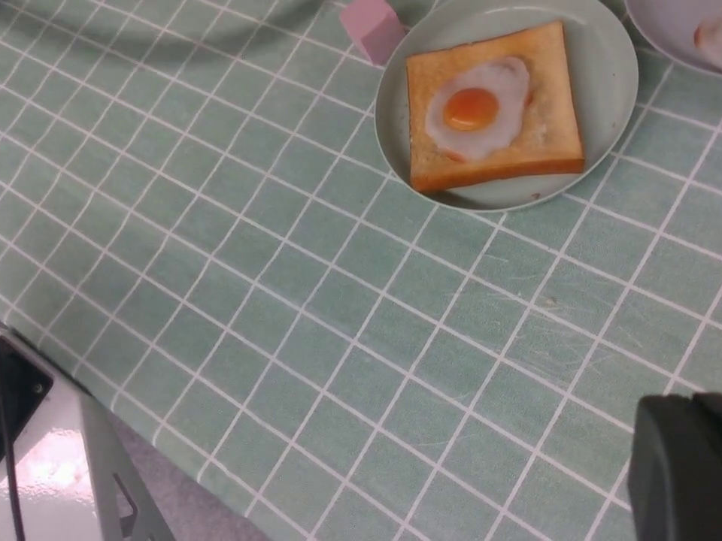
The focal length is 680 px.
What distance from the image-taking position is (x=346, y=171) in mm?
533

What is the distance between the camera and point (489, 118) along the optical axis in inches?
18.31

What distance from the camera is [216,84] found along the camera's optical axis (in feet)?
2.035

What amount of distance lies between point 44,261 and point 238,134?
20.3 cm

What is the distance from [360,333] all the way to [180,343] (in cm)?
14.7

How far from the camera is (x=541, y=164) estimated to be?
448 mm

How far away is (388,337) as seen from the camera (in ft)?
1.538

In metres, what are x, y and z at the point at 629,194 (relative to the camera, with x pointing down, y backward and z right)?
(-0.050, -0.438, 0.176)

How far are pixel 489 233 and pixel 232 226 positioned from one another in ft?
0.690

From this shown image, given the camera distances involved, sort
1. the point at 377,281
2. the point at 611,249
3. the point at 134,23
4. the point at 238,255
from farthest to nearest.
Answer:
1. the point at 134,23
2. the point at 238,255
3. the point at 377,281
4. the point at 611,249

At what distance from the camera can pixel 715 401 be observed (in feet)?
0.326

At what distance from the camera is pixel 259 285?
1.720 feet

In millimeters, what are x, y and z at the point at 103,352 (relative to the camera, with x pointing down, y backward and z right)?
(65, -558, -203)

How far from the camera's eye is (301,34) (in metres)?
0.605

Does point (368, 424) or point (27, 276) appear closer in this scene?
point (368, 424)

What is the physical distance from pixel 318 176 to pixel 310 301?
10.5 centimetres

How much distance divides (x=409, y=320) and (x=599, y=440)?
14.6cm

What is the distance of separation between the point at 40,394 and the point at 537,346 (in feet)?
1.271

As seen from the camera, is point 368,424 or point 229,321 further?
point 229,321

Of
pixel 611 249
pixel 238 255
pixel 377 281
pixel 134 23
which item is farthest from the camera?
pixel 134 23

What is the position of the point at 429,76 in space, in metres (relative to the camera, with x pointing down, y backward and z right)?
(-0.144, -0.505, 0.051)

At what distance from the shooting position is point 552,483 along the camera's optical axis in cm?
39.4

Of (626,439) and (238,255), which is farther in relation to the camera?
(238,255)
